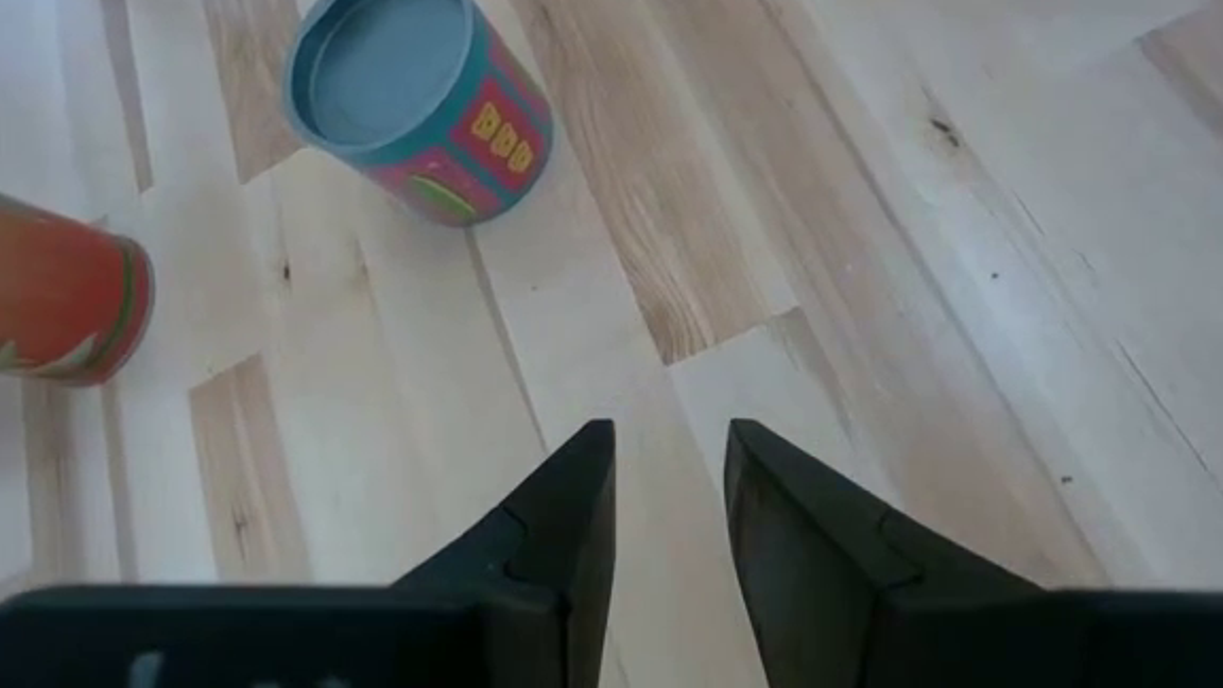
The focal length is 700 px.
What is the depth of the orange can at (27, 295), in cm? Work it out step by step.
Physical size ≈ 6.2 cm
Endpoints: (16, 375), (40, 209)
Apparent size = √((40 - 16)² + (375 - 209)²) = 168 px
Depth = focal length × physical size / apparent size = 700 × 6.2 / 168 = 25.8 cm
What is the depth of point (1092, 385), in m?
0.17
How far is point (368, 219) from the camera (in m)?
0.26
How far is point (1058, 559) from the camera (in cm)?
16.7
